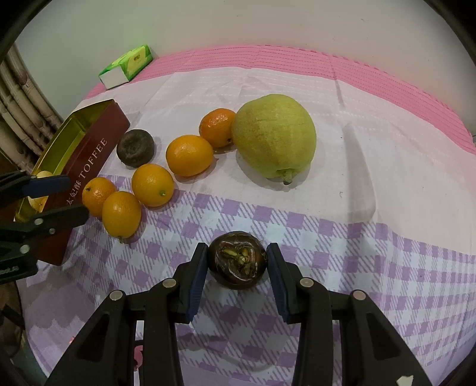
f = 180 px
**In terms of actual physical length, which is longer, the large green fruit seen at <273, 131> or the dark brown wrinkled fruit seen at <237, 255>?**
The large green fruit.

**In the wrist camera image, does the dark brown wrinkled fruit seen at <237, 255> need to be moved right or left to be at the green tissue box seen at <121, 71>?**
Left.

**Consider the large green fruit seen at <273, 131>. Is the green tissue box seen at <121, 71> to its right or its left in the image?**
Left.

